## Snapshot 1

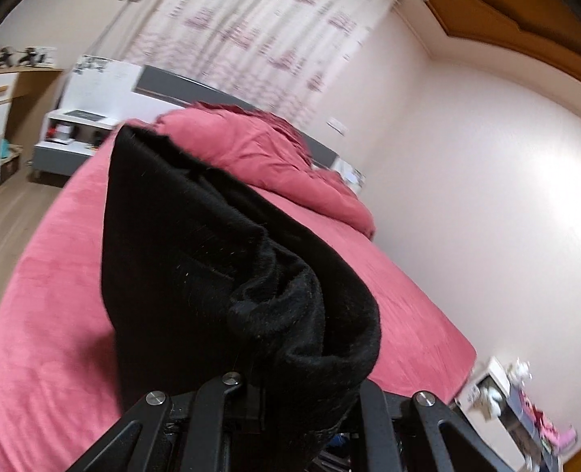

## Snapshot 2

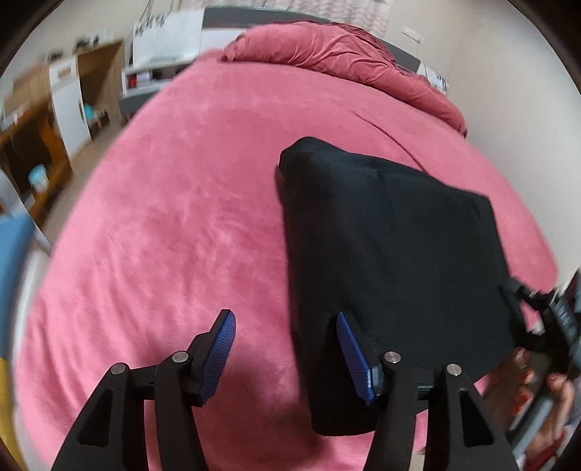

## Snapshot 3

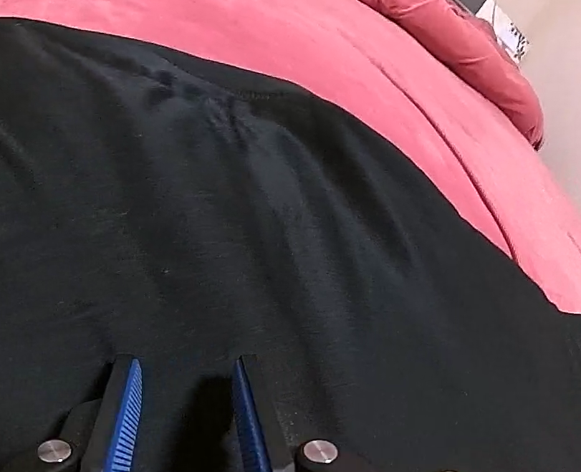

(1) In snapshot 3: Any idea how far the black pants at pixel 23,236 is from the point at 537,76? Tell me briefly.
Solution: roughly 2685 mm
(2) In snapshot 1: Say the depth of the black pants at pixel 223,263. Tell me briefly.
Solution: Estimated at 105 mm.
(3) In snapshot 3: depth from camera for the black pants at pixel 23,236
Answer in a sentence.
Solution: The depth is 110 mm.
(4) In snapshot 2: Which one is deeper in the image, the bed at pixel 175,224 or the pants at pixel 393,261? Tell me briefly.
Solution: Probably the bed.
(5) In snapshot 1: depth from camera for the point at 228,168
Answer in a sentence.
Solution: I'd estimate 1129 mm.
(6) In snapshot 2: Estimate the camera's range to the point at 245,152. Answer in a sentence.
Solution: Its depth is about 256 mm.
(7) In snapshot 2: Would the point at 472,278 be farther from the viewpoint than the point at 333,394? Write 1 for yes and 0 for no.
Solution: 1
